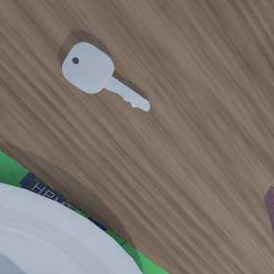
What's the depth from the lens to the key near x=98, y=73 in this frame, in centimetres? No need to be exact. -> 21 cm
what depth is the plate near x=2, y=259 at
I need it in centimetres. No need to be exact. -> 29 cm
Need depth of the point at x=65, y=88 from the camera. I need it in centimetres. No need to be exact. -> 22 cm
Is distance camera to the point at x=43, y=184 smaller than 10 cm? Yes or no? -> No
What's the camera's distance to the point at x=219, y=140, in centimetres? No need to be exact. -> 22 cm
